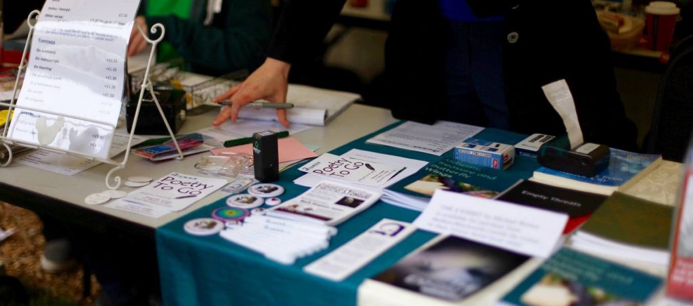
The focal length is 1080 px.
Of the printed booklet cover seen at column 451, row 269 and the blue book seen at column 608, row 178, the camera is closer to the printed booklet cover.
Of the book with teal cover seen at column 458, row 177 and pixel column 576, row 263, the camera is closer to pixel column 576, row 263.
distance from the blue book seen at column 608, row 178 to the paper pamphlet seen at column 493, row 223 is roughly 0.25 metres
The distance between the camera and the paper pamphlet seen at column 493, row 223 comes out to 1.39 metres.
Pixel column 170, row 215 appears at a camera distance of 1.48 metres.
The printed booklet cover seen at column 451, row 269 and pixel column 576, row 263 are 0.15 metres apart.
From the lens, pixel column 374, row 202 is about 1.50 metres away.
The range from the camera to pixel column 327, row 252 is 1.37 metres.
